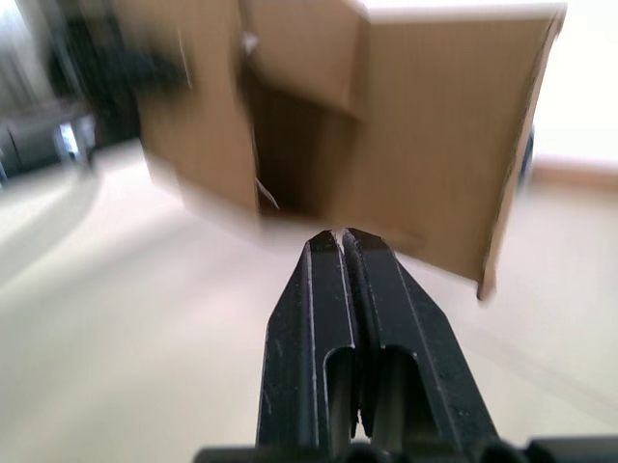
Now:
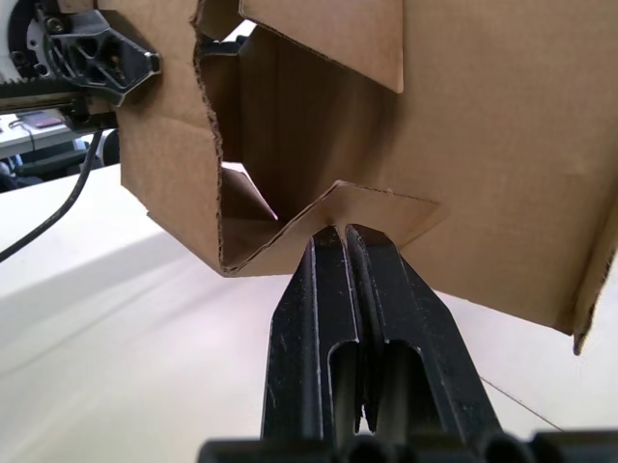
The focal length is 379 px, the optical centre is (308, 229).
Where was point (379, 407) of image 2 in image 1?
on the gripper
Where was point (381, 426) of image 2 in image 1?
on the gripper
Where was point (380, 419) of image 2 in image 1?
on the gripper
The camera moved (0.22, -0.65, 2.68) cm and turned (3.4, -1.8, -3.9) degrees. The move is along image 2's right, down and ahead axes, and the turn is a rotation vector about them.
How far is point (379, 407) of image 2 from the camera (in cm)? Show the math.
In image 1: it moves with the camera, so can't triangulate
Depth by eye: about 6.3 cm
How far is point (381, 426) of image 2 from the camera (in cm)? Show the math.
In image 1: it moves with the camera, so can't triangulate
Depth by eye: about 6.3 cm
